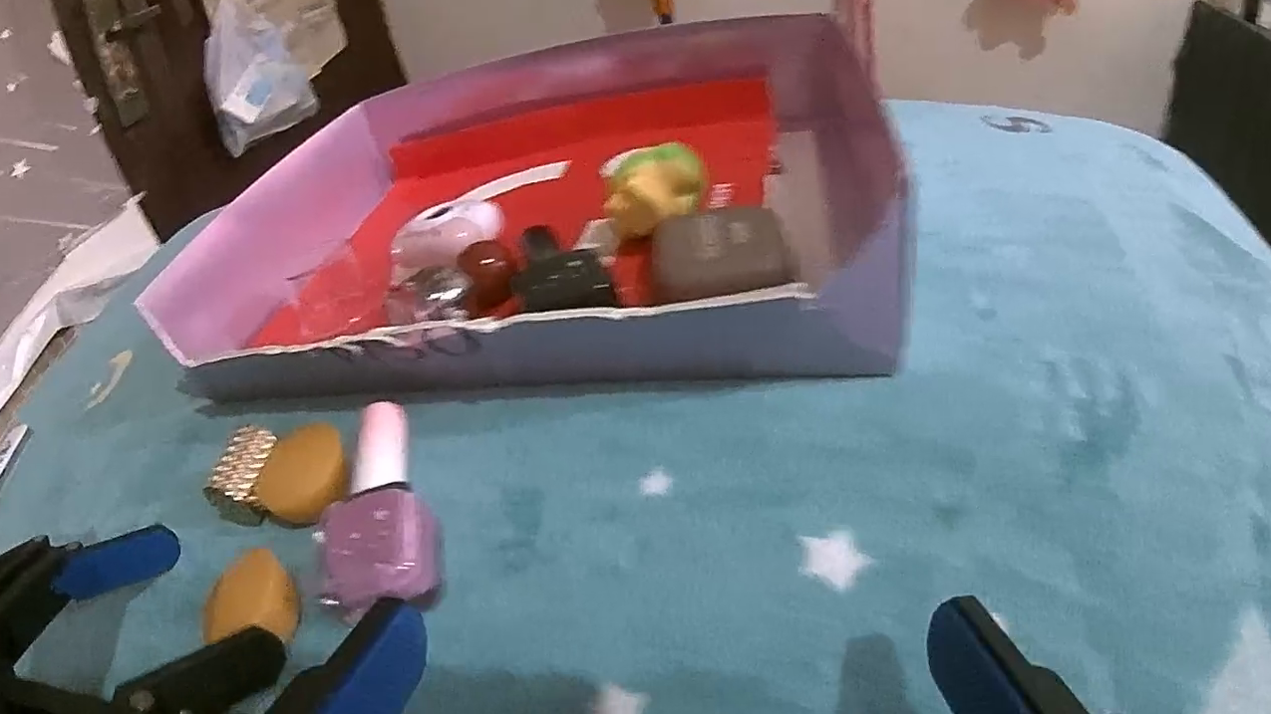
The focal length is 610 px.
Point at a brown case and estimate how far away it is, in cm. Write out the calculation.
Position in the image: (725, 250)
Endpoints: (652, 263), (784, 241)
Span in pixels = sqrt((784 - 652)^2 + (263 - 241)^2) = 134 px
Physical span ≈ 4.6 cm
Distance = focal length * physical span / span in pixels = 610 * 4.6 / 134 = 20.9 cm
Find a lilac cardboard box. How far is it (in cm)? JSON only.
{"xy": [841, 187], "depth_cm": 26.1}
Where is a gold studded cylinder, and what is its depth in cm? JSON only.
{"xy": [232, 489], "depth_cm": 17.5}
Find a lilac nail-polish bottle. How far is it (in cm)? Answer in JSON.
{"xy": [382, 534], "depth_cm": 15.0}
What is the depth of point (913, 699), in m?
0.12
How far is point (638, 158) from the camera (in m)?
0.23
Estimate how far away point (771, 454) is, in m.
0.17
